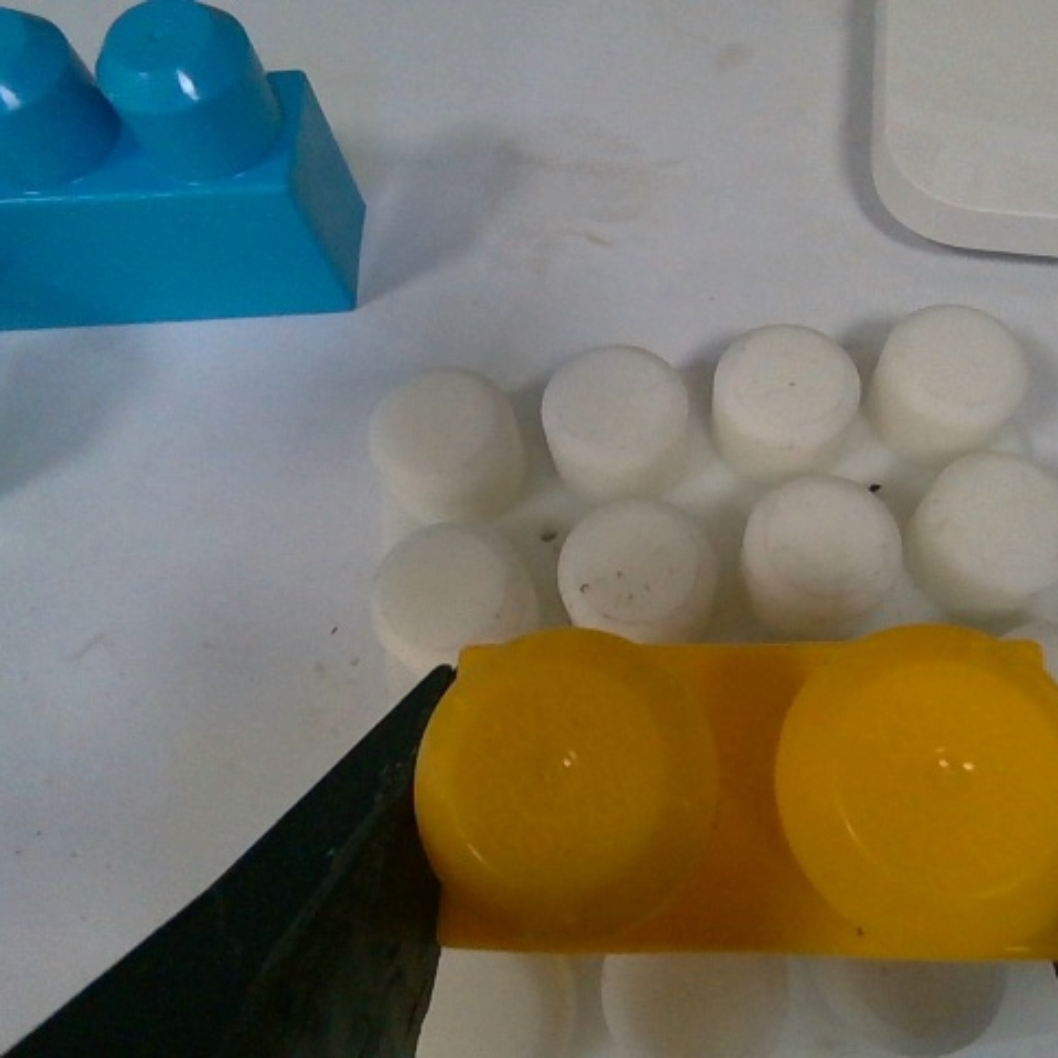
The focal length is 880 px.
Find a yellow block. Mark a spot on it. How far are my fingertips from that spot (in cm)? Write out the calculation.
Where the fingertips would meet: pixel (736, 702), depth ~ 10.2 cm
Yellow block: pixel (887, 794), depth ~ 6.9 cm
Forward = object depth - fingertip depth = 6.9 - 10.2 = -3.3 cm
Right of the fingertips ~ 0.9 cm
Down from the fingertips ~ 0.1 cm
Total distance = sqrt(forward**2 + right**2 + down**2) = sqrt((-3.3)**2 + 0.9**2 + 0.1**2) = 3.4 cm
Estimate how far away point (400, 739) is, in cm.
8.4
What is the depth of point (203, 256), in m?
0.175
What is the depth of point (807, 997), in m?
0.140
